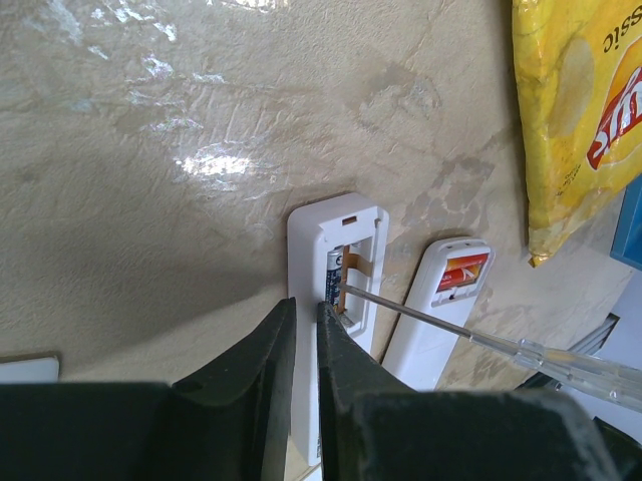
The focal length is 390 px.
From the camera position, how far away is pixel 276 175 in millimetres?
135

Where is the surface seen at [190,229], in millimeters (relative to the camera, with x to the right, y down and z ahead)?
(-44, -4, 125)

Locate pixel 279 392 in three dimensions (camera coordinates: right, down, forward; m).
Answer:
(-0.012, 0.038, 0.100)

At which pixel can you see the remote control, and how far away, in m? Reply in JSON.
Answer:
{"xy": [338, 222], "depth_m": 0.138}

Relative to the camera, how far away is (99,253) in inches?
4.39

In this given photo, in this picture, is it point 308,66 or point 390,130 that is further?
point 390,130

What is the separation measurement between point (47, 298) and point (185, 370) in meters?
0.06

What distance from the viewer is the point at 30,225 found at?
9.8 cm

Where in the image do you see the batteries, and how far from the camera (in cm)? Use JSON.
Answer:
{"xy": [334, 273], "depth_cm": 14.9}

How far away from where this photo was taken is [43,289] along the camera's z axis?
0.351ft

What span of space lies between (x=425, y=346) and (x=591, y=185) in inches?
6.14

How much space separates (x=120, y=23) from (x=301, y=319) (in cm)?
11.2

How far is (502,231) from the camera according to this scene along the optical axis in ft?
0.86

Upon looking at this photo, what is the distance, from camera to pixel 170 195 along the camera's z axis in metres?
0.12

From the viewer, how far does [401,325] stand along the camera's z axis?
8.90 inches

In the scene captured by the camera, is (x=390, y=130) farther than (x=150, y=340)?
Yes

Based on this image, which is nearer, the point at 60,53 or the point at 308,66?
the point at 60,53

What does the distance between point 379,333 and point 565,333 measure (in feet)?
1.41

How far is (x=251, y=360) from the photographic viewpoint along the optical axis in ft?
0.29
